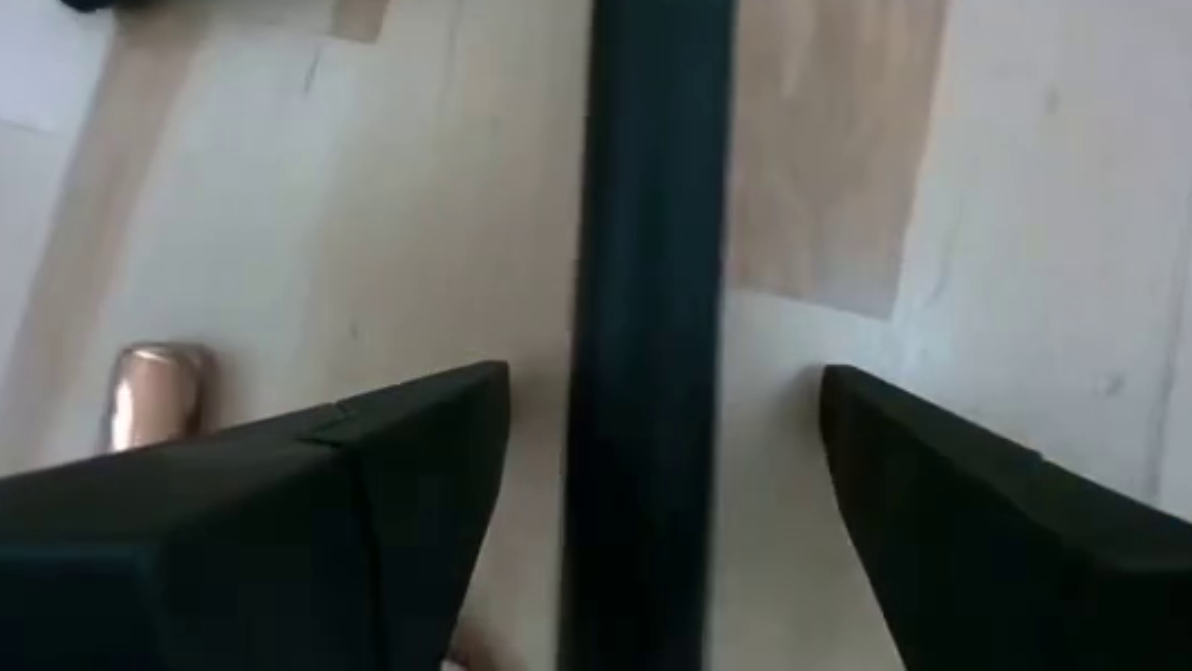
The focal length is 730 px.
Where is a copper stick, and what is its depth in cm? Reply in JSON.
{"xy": [162, 397], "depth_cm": 10.4}
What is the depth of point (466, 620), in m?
0.103
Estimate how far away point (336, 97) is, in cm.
11.0
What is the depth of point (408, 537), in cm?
6.7
